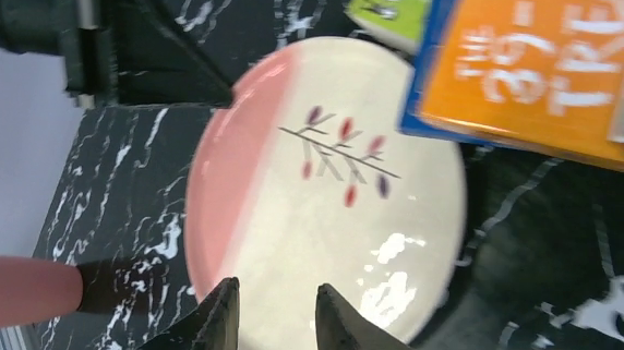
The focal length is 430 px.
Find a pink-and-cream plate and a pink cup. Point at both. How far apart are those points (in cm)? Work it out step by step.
Pink-and-cream plate: at (310, 194), depth ≈ 26.3 cm
Pink cup: at (2, 290), depth ≈ 40.7 cm
Difference across the image ≈ 29.5 cm
Depth difference = 40.7 - 26.3 = 14.4 cm
Straight-line distance = √(difference across the image² + depth difference²) = √(29.5² + 14.4²) = 32.8 cm
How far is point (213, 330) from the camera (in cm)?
9.8
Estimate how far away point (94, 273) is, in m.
0.463
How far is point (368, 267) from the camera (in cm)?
23.3
